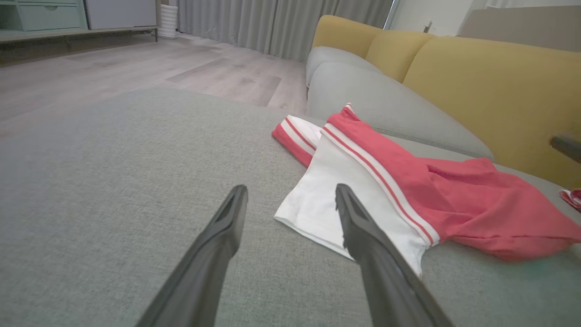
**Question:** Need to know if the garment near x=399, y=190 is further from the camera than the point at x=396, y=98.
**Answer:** Nope

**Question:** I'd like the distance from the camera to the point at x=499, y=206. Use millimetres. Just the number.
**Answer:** 234

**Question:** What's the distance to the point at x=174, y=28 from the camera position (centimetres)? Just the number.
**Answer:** 272.3

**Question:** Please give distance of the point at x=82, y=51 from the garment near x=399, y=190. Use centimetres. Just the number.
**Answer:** 244.3

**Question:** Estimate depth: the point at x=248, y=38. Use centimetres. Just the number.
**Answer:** 332.6

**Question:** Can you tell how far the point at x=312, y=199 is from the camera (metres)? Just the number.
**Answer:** 0.226

